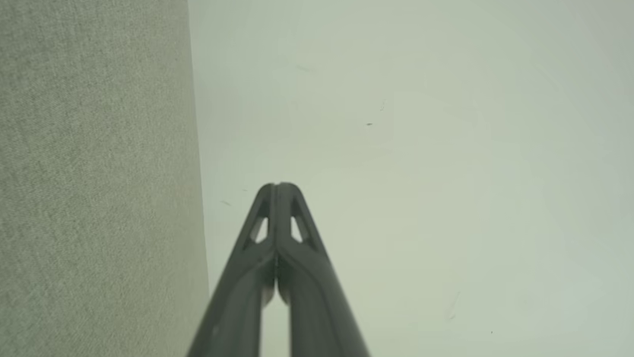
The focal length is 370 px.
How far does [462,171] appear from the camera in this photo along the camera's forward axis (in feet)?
1.925

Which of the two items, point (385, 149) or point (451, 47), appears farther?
point (385, 149)

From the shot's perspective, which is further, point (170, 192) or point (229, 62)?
point (229, 62)

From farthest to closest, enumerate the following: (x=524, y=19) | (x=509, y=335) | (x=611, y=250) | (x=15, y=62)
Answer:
1. (x=509, y=335)
2. (x=611, y=250)
3. (x=524, y=19)
4. (x=15, y=62)

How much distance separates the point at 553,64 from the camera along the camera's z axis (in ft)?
1.659

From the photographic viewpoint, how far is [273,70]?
1.771ft

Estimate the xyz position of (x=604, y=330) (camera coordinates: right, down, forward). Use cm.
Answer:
(54.0, 28.7, 76.3)

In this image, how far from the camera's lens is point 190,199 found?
0.358 m

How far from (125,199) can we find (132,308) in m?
0.080

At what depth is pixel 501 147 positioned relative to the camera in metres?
0.564

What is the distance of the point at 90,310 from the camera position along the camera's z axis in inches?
7.56

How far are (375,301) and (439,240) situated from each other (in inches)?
7.11

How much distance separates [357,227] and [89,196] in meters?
0.525

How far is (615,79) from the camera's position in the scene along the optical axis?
515 mm

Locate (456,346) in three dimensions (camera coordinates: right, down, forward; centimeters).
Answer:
(27.6, 33.7, 79.7)

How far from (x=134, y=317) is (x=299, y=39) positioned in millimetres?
412

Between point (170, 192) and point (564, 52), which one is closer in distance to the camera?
point (170, 192)

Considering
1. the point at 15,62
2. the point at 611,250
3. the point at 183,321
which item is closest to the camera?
the point at 15,62

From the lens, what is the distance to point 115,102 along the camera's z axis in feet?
0.623

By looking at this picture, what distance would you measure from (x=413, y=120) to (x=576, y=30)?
8.82 inches

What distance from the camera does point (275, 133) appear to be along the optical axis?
0.595m

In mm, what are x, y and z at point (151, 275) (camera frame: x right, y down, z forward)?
(-125, 74, 269)

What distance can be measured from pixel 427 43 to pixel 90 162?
46.4cm
